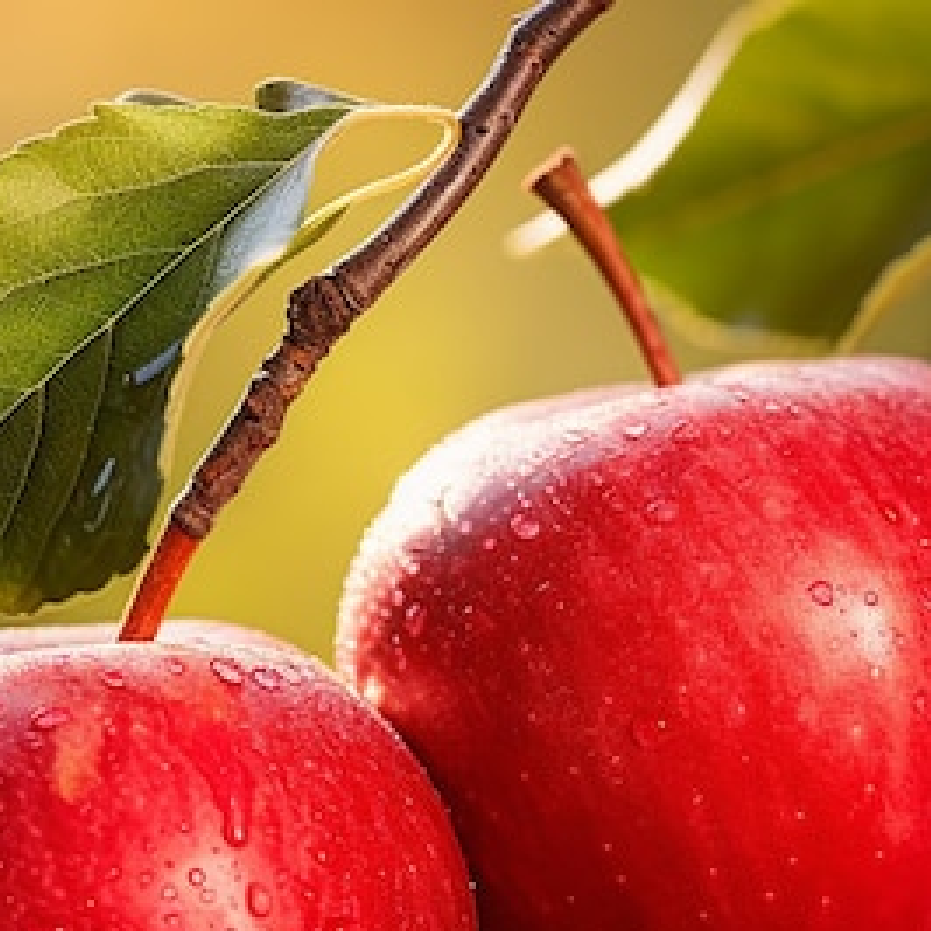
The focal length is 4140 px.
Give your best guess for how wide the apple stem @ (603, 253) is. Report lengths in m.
Close to 0.003 m.
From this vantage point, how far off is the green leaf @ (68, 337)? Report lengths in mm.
About 381 mm from the camera.
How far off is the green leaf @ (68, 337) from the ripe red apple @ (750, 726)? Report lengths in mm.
74 mm
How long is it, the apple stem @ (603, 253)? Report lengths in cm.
around 2.6 cm
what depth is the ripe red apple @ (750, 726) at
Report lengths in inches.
Maybe 15.4 in.
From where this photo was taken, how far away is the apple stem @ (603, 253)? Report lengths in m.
Depth: 0.424 m.
